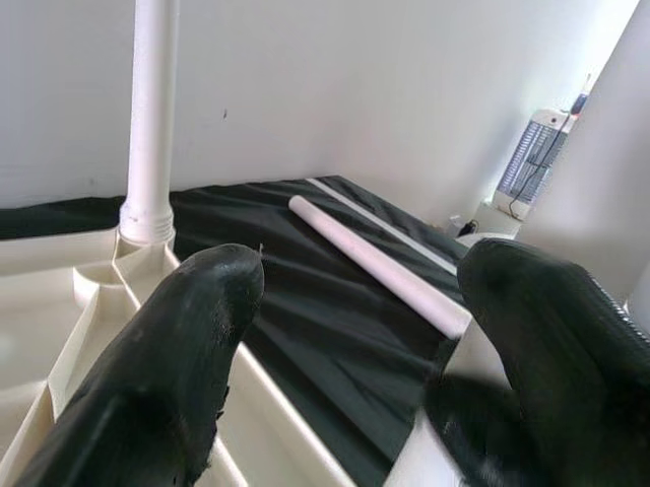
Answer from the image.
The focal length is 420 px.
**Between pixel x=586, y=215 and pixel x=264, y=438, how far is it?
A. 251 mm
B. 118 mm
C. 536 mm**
A.

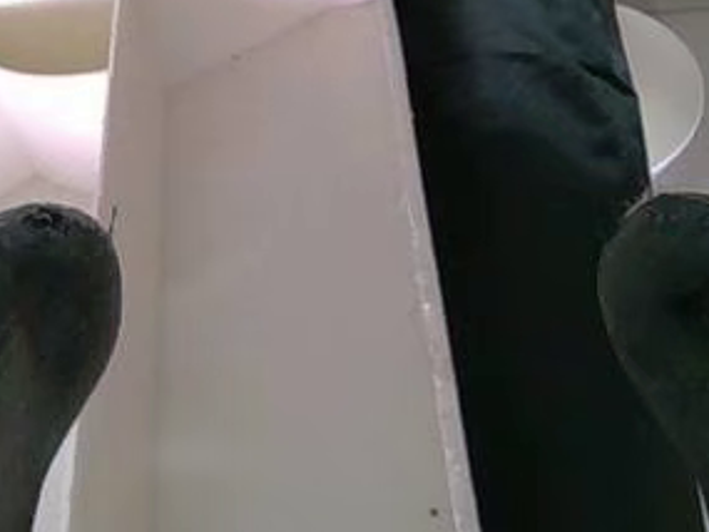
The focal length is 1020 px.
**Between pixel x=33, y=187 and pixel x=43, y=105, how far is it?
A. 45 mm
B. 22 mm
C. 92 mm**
B.

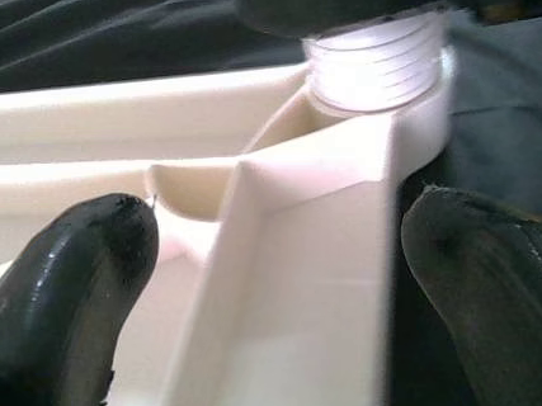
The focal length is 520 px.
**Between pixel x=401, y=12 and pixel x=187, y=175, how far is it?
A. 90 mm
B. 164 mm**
A.

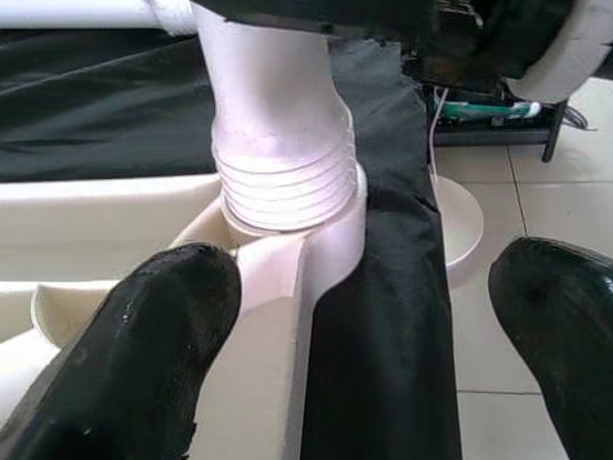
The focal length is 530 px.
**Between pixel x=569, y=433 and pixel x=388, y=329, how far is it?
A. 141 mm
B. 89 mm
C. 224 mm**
A.

